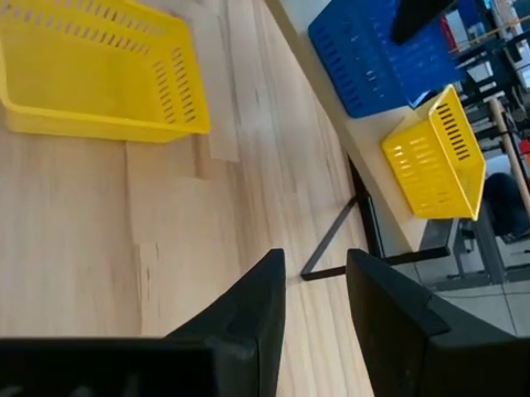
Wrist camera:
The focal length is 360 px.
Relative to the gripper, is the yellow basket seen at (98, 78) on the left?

Yes.

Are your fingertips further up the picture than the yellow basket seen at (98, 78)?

No.

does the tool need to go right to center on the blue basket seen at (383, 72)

Yes.

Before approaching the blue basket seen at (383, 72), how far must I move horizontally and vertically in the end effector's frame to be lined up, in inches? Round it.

right: 3, then up: 2

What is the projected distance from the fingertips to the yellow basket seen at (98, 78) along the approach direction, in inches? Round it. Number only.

9

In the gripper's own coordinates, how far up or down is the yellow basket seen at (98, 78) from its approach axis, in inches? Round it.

up: 2

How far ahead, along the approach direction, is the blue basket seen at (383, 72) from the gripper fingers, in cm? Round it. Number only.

20

